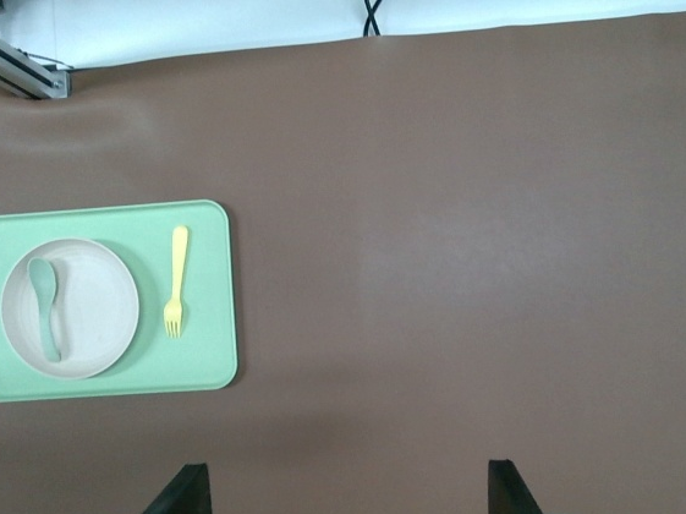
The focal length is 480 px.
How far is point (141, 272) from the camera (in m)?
0.669
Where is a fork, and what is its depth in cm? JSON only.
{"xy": [176, 279], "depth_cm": 66.5}
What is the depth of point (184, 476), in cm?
13.8
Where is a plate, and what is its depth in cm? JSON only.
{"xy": [100, 307], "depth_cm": 66.4}
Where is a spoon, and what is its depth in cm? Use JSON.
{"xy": [44, 307], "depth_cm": 65.1}
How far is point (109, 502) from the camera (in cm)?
66.8
